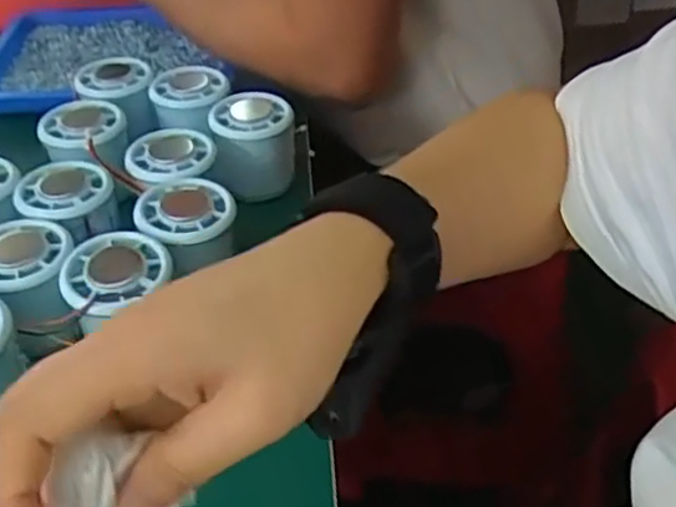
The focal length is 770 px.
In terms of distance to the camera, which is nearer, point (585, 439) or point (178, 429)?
point (178, 429)

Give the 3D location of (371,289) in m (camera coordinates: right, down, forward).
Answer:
(0.012, 0.013, 0.276)

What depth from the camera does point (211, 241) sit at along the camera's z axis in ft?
1.423

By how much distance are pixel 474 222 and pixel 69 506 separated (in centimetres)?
20.4

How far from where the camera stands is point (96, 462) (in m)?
0.243

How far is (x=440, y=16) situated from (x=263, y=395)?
423 millimetres

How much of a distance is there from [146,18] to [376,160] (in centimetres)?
26.3

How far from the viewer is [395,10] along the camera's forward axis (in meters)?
0.546

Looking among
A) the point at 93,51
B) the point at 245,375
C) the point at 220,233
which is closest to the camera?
the point at 245,375

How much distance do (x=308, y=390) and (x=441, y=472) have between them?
2.825 ft

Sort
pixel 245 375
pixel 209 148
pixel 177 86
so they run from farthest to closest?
pixel 177 86 > pixel 209 148 > pixel 245 375

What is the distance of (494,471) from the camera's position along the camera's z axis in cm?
106.3

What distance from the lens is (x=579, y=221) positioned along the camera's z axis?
37.5 centimetres

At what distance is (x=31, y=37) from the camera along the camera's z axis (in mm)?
745

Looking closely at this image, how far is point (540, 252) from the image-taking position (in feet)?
1.325

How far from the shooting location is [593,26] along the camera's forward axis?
1405 mm

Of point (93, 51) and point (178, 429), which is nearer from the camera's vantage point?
point (178, 429)

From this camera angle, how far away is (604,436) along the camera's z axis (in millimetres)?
1067

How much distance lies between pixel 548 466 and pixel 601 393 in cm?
12.6

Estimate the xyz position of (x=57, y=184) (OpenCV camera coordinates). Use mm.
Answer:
(-168, -41, 461)

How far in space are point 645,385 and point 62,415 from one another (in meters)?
0.993

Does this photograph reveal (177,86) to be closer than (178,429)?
No

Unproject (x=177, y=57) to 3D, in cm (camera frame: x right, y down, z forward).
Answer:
(-14.9, -18.1, 71.5)
